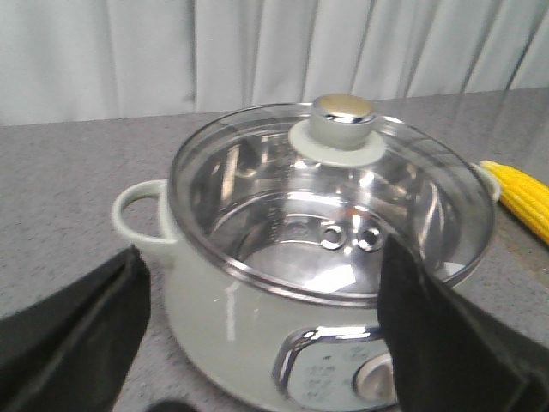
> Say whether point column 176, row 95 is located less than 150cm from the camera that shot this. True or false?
true
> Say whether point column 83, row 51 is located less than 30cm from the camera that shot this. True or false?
false
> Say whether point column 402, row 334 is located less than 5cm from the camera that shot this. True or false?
false
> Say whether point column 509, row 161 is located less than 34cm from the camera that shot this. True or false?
false
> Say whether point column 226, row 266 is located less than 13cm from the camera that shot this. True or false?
false
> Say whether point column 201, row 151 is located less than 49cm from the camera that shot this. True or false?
true
